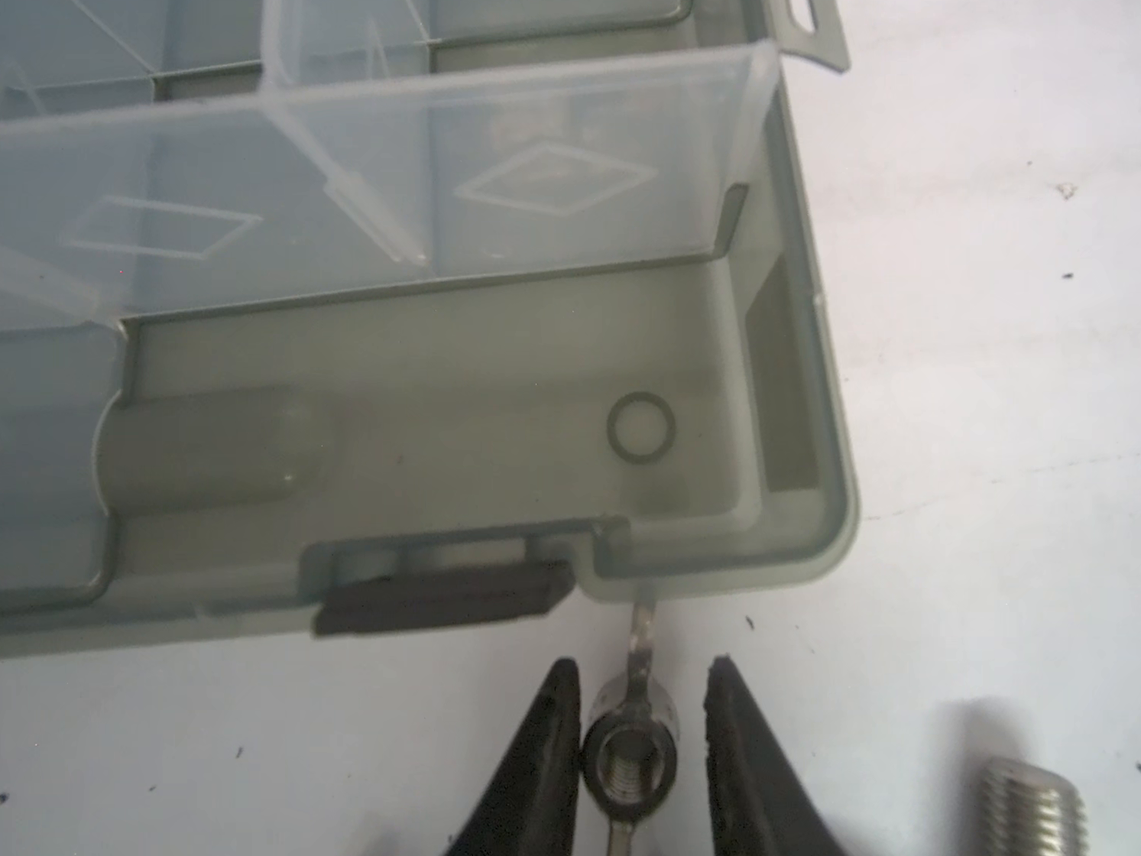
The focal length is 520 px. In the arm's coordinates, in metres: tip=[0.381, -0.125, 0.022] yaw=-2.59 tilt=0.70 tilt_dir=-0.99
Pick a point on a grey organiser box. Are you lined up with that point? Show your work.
Grey organiser box: pixel (831, 427)
Going straight down, the gripper lands at: (640, 691)
Offset right in the image: about 0.027 m
Offset up in the image: about 0.040 m
Image right, in the arm's axes = (cos(yaw), sin(yaw)) = (cos(-2.59), sin(-2.59)) = (-0.852, -0.524)
Image up, in the arm's axes = (-sin(yaw), cos(yaw)) = (0.524, -0.852)
Move = offset right * image right + offset up * image up = 0.027 * (-0.852, -0.524) + 0.040 * (0.524, -0.852) = (-0.002, -0.048) m
Target = tip + move = (0.381, -0.125) + (-0.002, -0.048) = (0.379, -0.173) m
Length of the move = sqrt((-0.002)^2 + (-0.048)^2) = 0.048 m
Lined up (within 0.02 m)? 0.048 >= 0.02, so no
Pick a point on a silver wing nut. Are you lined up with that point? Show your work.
Silver wing nut: pixel (630, 755)
Going straight down, the gripper lands at: (640, 691)
Offset right in the image: about -0.002 m
Offset up in the image: about -0.009 m
Image right, in the arm's axes = (cos(yaw), sin(yaw)) = (cos(-2.59), sin(-2.59)) = (-0.852, -0.524)
Image up, in the arm's axes = (-sin(yaw), cos(yaw)) = (0.524, -0.852)
Move = offset right * image right + offset up * image up = -0.002 * (-0.852, -0.524) + (-0.009) * (0.524, -0.852) = (-0.003, 0.009) m
Target = tip + move = (0.381, -0.125) + (-0.003, 0.009) = (0.378, -0.116) m
Length of the move = sqrt((-0.003)^2 + 0.009^2) = 0.009 m
Lined up (within 0.02 m)? 0.009 < 0.02, so yes
